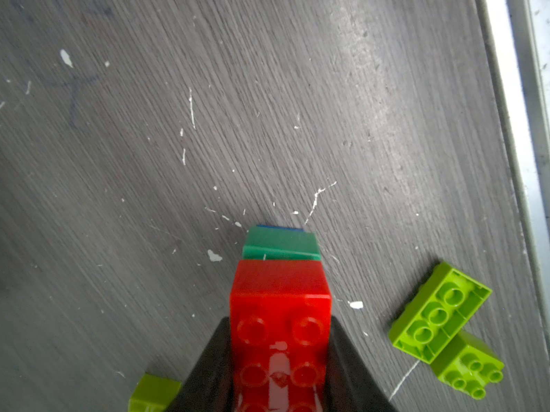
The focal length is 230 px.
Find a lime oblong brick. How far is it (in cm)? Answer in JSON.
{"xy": [452, 296], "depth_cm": 15.6}
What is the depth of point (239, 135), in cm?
13.9
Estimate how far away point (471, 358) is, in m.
0.15
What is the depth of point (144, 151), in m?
0.14
